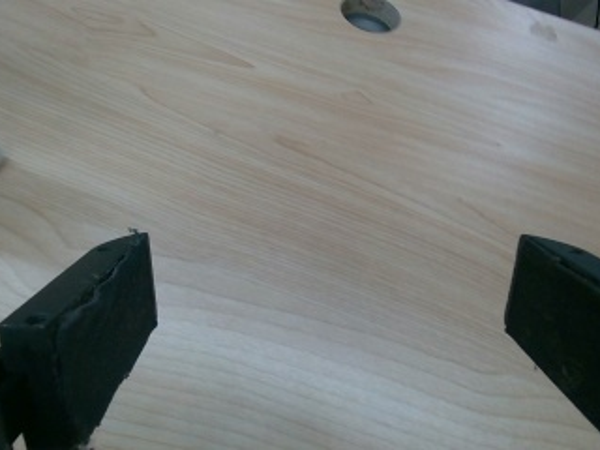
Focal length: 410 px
Estimate the distance between the camera and the spot at 572,407. Round it.
~20 cm
Measure the spot at 484,299 to the spot at 310,210, straight line. Round it.
~11 cm
For the spot at 484,299 and the spot at 53,25, whose distance to the camera is larger?
The spot at 53,25
What's the distance to the spot at 94,188 from the camera position? Round it.
~21 cm
